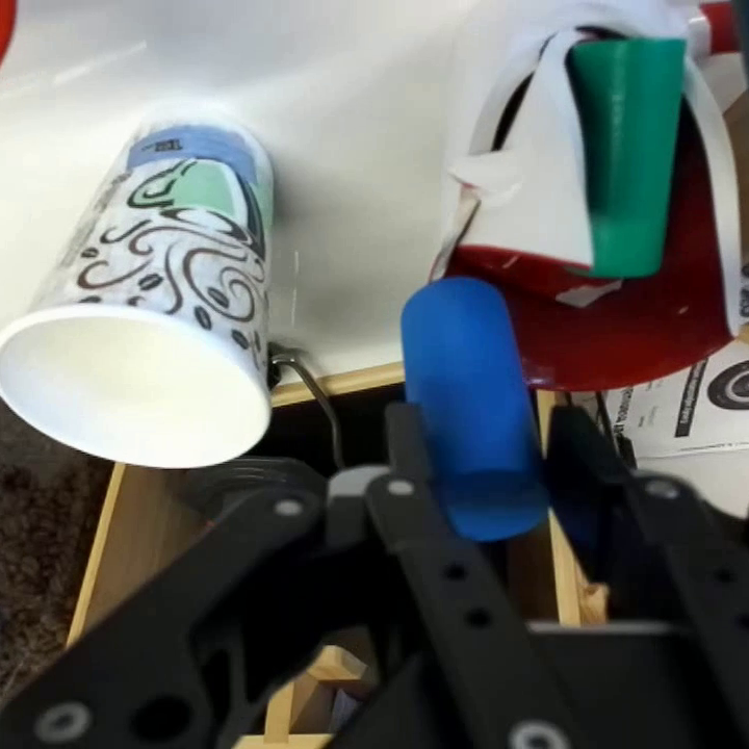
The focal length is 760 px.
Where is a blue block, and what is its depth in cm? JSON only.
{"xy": [469, 386], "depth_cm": 17.2}
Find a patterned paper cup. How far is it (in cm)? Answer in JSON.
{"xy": [162, 313], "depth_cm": 21.6}
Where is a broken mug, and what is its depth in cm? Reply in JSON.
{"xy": [698, 281], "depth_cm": 22.1}
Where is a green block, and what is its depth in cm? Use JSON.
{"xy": [629, 156], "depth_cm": 19.9}
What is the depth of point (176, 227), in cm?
24.3
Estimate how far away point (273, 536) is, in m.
0.11
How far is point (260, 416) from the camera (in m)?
0.25
